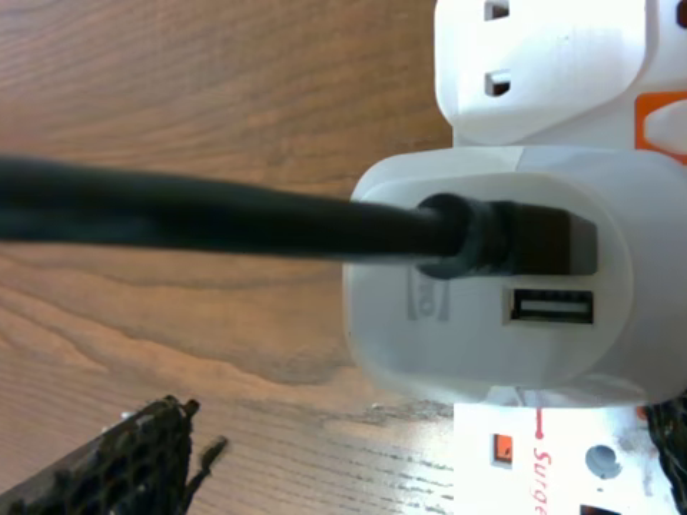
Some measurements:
- the rounded white plastic adapter at <444, 345> sideways correction: Right 8 mm.
- the rounded white plastic adapter at <444, 345> camera range: 85 mm.
